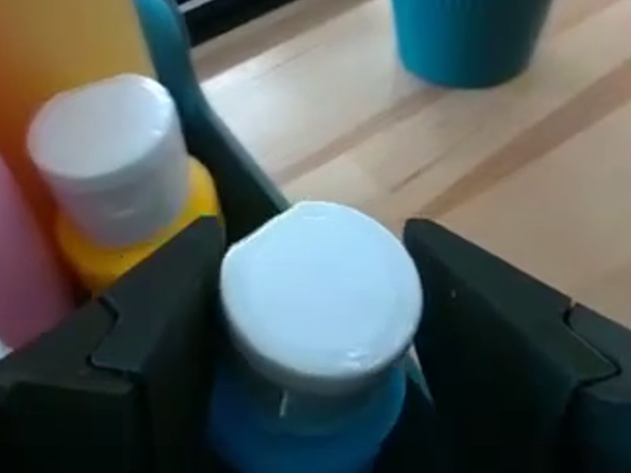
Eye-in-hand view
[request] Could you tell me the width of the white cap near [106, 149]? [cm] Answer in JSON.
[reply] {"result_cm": 2.3}
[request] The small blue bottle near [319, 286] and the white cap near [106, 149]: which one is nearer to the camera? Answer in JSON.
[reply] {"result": "small blue bottle"}
